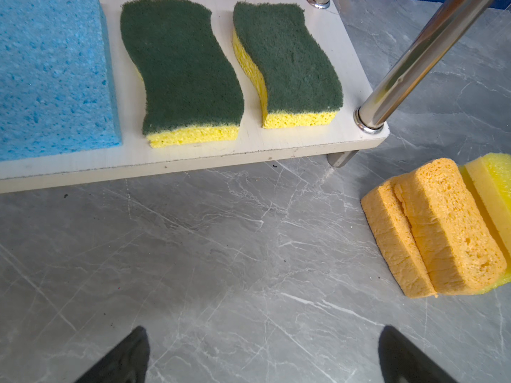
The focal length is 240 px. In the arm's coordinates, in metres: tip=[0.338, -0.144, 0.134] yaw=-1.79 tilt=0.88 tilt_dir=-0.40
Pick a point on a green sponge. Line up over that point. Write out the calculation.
Green sponge: at (194, 96)
Where the gripper would land: (231, 326)
Error right in the image ≈ -0.042 m
Error up in the image ≈ 0.138 m
Image right, in the arm's axes = (cos(yaw), sin(yaw)) = (cos(-1.79), sin(-1.79)) = (-0.217, -0.976)
Image up, in the arm's axes = (-sin(yaw), cos(yaw)) = (0.976, -0.217)
Move = error right × image right + error up × image up = -0.042 × (-0.217, -0.976) + 0.138 × (0.976, -0.217) = (0.144, 0.011) m
Goal = tip + move = (0.338, -0.144) + (0.144, 0.011) = (0.482, -0.133) m
Distance to move = √(0.144² + 0.011²) = 0.144 m
Lined up already (within 0.02 m)? 0.144 ≥ 0.02, so no
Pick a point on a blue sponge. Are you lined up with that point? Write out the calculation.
Blue sponge: at (41, 108)
Where the gripper would land: (231, 326)
Error right in the image ≈ -0.133 m
Error up in the image ≈ 0.121 m
Image right, in the arm's axes = (cos(yaw), sin(yaw)) = (cos(-1.79), sin(-1.79)) = (-0.217, -0.976)
Image up, in the arm's axes = (-sin(yaw), cos(yaw)) = (0.976, -0.217)
Move = error right × image right + error up × image up = -0.133 × (-0.217, -0.976) + 0.121 × (0.976, -0.217) = (0.147, 0.104) m
Goal = tip + move = (0.338, -0.144) + (0.147, 0.104) = (0.485, -0.040) m
Distance to move = √(0.147² + 0.104²) = 0.180 m
Lined up (within 0.02 m)? 0.180 ≥ 0.02, so no
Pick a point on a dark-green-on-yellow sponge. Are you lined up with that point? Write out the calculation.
Dark-green-on-yellow sponge: at (286, 65)
Where the gripper would land: (231, 326)
Error right in the image ≈ 0.026 m
Error up in the image ≈ 0.184 m
Image right, in the arm's axes = (cos(yaw), sin(yaw)) = (cos(-1.79), sin(-1.79)) = (-0.217, -0.976)
Image up, in the arm's axes = (-sin(yaw), cos(yaw)) = (0.976, -0.217)
Move = error right × image right + error up × image up = 0.026 × (-0.217, -0.976) + 0.184 × (0.976, -0.217) = (0.174, -0.065) m
Goal = tip + move = (0.338, -0.144) + (0.174, -0.065) = (0.512, -0.209) m
Distance to move = √(0.174² + (-0.065)²) = 0.186 m
Lined up (within 0.02 m)? 0.186 ≥ 0.02, so no
